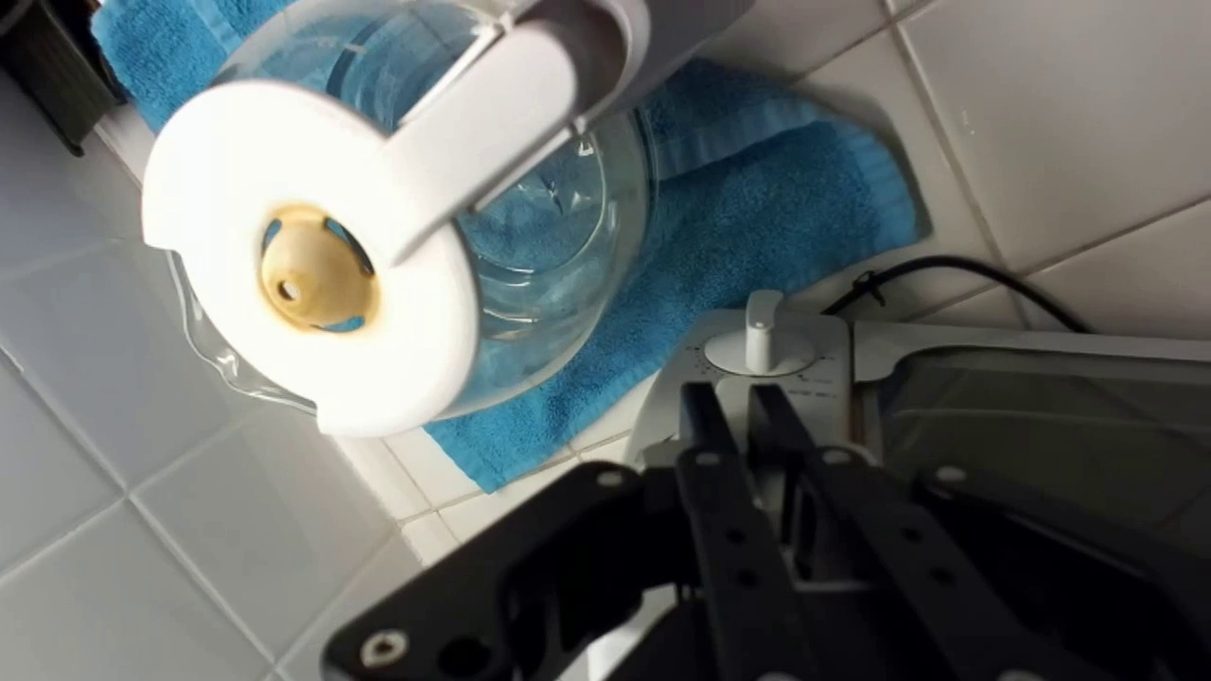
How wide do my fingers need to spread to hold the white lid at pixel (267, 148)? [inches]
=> Approx. 4.1 inches.
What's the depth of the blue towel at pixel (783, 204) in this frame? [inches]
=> Approx. 11.3 inches.
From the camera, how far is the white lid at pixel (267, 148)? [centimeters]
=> Approx. 17.9 centimeters.
